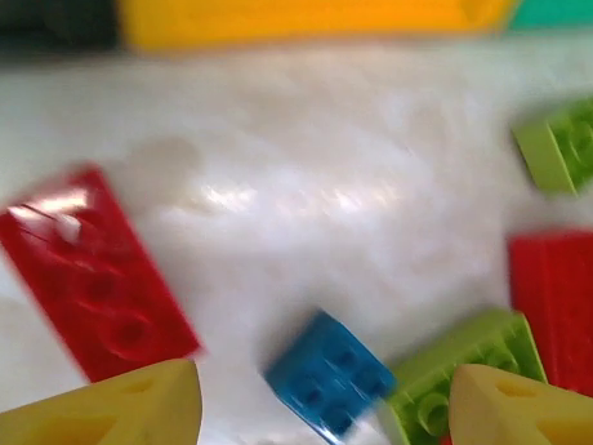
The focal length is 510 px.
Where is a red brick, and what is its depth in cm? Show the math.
Location: (92, 277)
Edge pixels: (44, 312), (146, 252)
Size in pixels = sqrt((146 - 44)^2 + (312 - 252)^2) = 118 px
Real size: about 3.1 cm
Depth = focal length * real size / size in pixels = 510 * 3.1 / 118 = 13.4 cm
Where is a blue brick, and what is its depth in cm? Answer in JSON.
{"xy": [330, 377], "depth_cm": 17.0}
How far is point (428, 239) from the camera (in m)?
0.203
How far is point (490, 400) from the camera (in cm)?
7.5
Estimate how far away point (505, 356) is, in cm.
19.3
